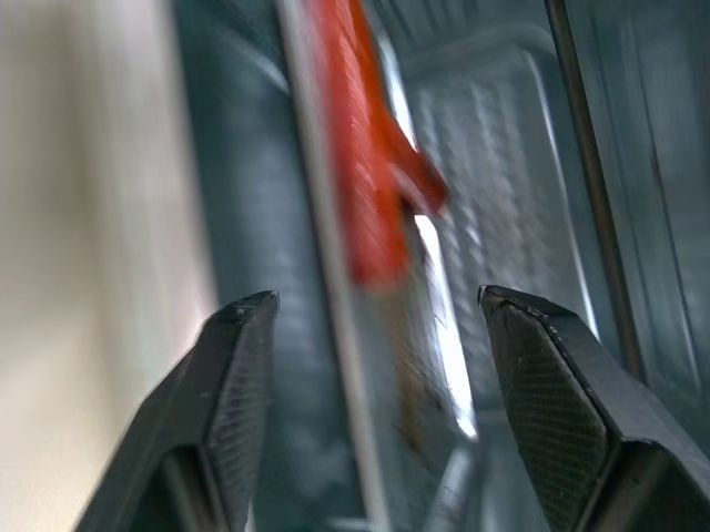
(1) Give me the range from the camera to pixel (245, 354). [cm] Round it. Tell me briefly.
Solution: The depth is 8 centimeters.
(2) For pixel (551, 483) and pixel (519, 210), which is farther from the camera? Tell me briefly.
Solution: Looks like pixel (519, 210).
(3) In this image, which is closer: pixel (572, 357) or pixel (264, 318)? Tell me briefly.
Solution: Looks like pixel (572, 357).
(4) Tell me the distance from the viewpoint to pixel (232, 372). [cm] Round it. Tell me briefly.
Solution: 7 centimeters, roughly.
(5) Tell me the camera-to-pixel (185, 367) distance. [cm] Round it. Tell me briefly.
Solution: It's roughly 7 centimeters from the lens.
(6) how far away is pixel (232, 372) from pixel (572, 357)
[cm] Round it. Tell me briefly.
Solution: I'd say 5 centimeters.
